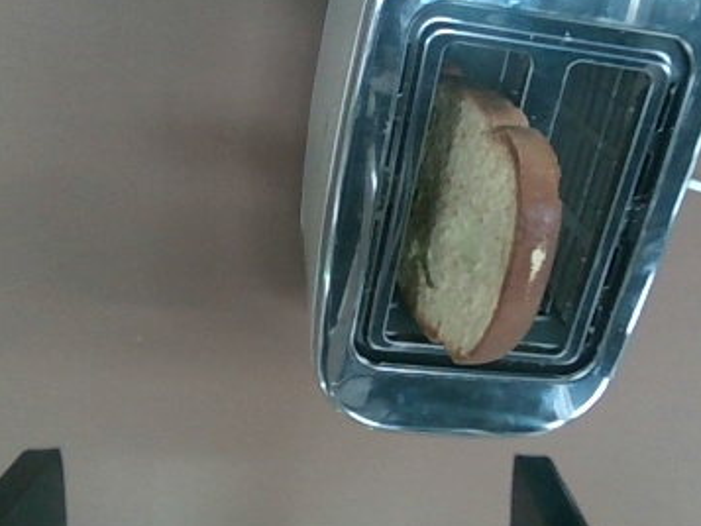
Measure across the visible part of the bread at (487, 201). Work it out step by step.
Real span ~ 10.8 cm
Edges: (455, 362), (508, 102)
Apparent span = sqrt((508 - 455)**2 + (362 - 102)**2) = 265 px
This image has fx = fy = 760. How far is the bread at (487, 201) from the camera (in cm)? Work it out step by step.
Distance = focal length * real span / apparent span = 760 * 10.8 / 265 = 31.0 cm
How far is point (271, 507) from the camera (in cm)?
62.2
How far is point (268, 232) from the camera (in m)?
0.523
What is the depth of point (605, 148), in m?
0.337
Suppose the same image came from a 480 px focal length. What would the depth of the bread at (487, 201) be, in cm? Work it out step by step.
Distance = focal length * real span / apparent span = 480 * 10.8 / 265 = 19.6 cm
